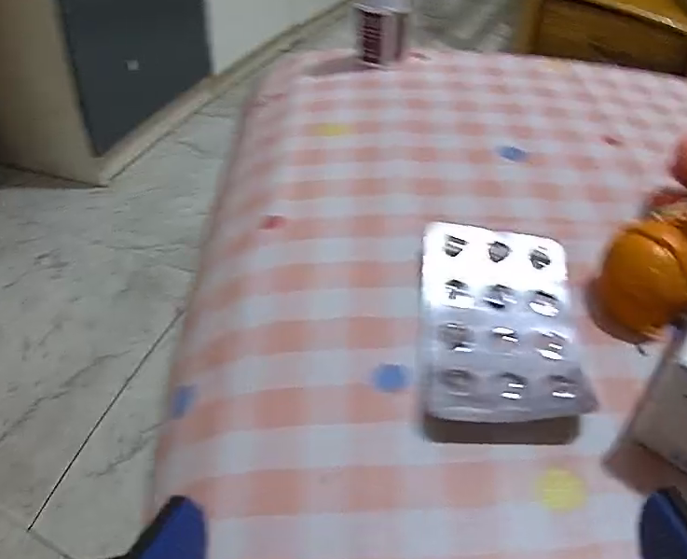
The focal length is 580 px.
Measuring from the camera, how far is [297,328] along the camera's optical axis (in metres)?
0.209

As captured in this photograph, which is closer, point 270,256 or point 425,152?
point 270,256

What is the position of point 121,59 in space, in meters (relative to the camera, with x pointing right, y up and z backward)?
(-0.422, 0.417, -0.967)

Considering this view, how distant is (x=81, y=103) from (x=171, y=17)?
0.890ft

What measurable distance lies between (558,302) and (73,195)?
1.048 meters

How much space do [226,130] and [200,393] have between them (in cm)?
106.1

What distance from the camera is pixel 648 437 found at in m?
0.161

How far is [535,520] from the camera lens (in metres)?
0.149

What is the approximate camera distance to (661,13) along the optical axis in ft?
3.689

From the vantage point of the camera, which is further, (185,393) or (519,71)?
(519,71)

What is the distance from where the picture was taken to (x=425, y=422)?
6.97 inches

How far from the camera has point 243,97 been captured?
129.3 cm

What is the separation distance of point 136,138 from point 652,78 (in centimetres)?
96.9

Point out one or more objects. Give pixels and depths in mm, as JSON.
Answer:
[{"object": "silver blister pack", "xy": [499, 326], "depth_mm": 204}, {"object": "small bottle", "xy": [382, 13], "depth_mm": 352}]

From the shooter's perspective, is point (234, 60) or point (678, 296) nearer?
point (678, 296)

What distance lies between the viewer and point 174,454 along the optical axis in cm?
18.7

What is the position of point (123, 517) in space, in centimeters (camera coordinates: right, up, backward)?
(-26.0, -26.1, -58.3)

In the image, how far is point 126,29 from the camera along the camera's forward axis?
94.7 cm
